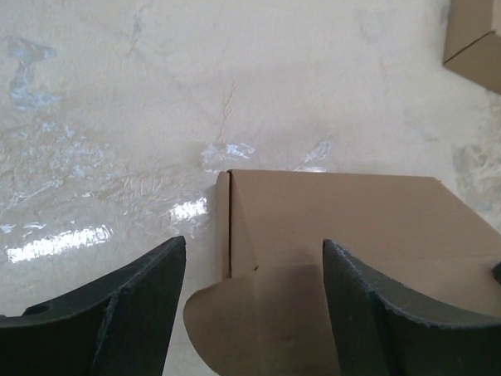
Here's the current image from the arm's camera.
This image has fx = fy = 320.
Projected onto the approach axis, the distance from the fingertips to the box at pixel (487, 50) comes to 24cm.
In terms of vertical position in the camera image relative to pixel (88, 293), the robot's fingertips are further up.
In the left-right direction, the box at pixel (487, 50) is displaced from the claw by 23cm right.
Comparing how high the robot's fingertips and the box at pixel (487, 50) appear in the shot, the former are lower.
